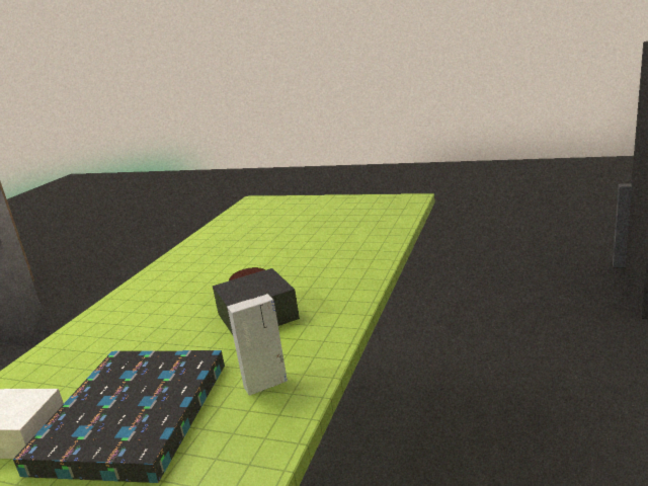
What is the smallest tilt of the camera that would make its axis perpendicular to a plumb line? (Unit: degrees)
22
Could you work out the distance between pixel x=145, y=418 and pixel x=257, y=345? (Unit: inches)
7.2
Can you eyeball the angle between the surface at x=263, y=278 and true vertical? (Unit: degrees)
90
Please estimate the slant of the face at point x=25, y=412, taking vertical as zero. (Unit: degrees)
90
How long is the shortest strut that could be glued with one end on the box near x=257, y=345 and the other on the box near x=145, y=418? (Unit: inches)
2.0
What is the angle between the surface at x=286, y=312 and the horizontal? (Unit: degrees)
90
